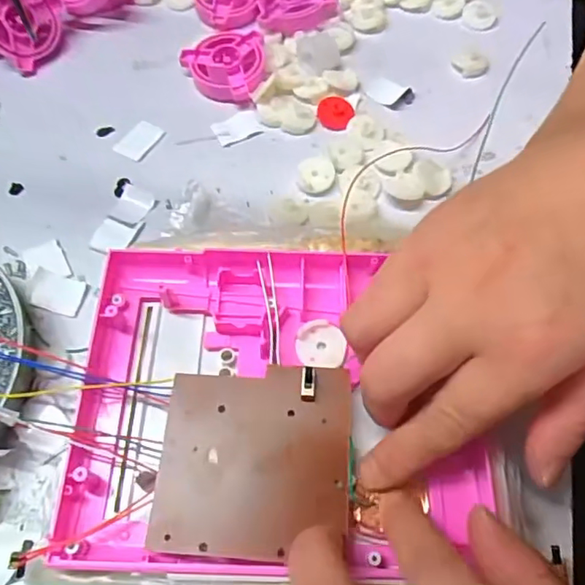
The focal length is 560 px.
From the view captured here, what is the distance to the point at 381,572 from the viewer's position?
0.642 feet

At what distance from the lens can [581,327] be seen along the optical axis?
170 mm

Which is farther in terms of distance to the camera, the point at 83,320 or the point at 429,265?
the point at 83,320

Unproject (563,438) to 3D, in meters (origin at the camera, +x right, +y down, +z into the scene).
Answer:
(0.094, 0.051, 0.194)

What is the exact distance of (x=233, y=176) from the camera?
333 millimetres

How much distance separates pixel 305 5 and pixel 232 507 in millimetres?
326

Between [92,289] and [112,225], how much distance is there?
0.040 m

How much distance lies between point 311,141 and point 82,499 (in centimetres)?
23.7

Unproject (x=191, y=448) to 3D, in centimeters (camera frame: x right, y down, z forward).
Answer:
(-3.9, 6.1, 21.8)

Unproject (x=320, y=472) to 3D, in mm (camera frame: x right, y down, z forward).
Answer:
(11, 69, 213)

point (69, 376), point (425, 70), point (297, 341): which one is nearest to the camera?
point (297, 341)

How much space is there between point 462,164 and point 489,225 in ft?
0.521

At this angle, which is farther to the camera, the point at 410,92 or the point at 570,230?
the point at 410,92

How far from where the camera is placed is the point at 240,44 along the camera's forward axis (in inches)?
14.50

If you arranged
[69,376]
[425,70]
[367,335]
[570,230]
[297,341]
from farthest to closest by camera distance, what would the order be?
[425,70]
[69,376]
[297,341]
[367,335]
[570,230]

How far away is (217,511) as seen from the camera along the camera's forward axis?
0.206 m

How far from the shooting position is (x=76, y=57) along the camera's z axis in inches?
15.23

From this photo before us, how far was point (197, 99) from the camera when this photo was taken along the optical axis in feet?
1.202

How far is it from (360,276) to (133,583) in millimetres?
155

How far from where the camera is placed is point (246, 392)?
0.747 ft

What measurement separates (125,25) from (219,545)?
14.16 inches

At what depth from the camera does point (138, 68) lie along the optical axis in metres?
0.379
